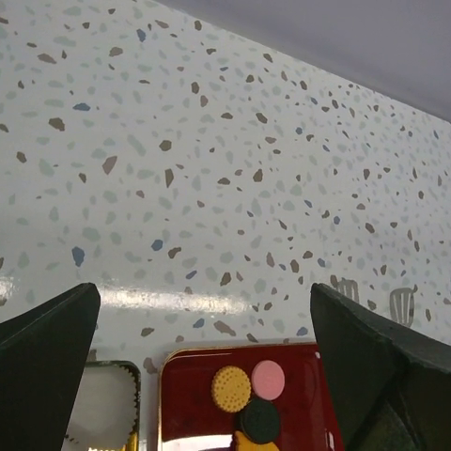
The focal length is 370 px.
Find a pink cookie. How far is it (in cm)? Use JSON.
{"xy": [268, 378], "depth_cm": 43.4}
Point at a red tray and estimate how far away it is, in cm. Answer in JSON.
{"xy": [193, 425], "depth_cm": 38.6}
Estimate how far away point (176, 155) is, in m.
0.48
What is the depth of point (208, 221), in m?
0.47
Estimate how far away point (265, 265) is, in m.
0.49
